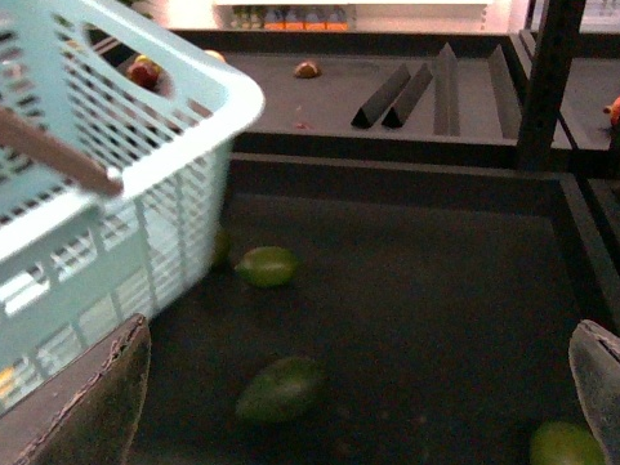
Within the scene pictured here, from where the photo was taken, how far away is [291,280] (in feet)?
2.398

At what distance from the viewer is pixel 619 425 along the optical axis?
0.086 m

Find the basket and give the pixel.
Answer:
[98,177]

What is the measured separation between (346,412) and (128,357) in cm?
49.9

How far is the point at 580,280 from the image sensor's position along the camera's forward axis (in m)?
0.672

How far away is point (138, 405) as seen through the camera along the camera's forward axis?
0.312ft

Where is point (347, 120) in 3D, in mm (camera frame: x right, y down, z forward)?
(85, -253, 1152)

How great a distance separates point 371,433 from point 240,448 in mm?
135

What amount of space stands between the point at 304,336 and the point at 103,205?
41.7 cm

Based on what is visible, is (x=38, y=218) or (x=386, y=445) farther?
(x=386, y=445)

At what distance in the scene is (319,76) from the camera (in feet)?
4.619

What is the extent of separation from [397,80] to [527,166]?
21.39 inches

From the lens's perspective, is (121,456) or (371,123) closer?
(121,456)

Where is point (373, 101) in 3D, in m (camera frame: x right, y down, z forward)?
(0.145, -0.302, 1.169)

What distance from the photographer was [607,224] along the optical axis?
70.3cm

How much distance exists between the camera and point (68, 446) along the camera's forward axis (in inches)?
2.89

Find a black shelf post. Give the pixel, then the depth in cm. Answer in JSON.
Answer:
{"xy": [556, 35], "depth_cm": 70.8}

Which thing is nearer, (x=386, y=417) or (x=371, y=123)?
(x=386, y=417)

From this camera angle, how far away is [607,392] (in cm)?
8.8
